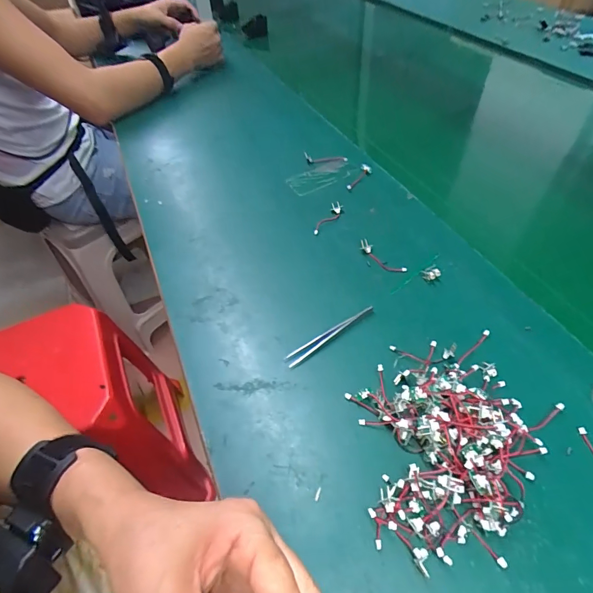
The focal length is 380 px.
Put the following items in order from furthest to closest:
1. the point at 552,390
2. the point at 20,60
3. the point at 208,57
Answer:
1. the point at 208,57
2. the point at 20,60
3. the point at 552,390

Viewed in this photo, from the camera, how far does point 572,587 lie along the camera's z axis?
0.244 metres

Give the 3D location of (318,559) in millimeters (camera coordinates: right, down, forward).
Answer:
(15, 179, 259)

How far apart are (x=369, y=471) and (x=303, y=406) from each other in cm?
7.5

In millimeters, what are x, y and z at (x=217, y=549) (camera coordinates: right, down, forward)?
(-42, 133, 200)

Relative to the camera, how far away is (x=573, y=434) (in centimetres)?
30.1

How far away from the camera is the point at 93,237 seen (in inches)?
39.87

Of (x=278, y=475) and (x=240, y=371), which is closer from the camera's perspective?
(x=278, y=475)

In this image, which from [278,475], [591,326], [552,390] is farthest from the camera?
[591,326]

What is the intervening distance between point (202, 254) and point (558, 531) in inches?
17.10

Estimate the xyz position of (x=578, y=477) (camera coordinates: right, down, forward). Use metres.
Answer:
(0.209, 0.135, 0.283)

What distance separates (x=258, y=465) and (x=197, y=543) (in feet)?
0.344

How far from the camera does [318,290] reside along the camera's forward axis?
418 mm

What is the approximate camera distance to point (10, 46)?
2.289 ft

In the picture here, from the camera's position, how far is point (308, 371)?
35.4 cm

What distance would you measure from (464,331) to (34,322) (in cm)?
84.5

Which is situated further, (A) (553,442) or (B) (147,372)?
(B) (147,372)

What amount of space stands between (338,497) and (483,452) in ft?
0.368

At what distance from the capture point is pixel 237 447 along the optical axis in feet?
1.035

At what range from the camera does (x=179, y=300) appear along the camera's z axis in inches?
16.86

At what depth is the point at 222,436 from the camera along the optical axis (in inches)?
12.69

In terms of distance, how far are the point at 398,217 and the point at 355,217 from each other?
0.056 meters

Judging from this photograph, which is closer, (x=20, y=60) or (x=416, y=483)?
(x=416, y=483)
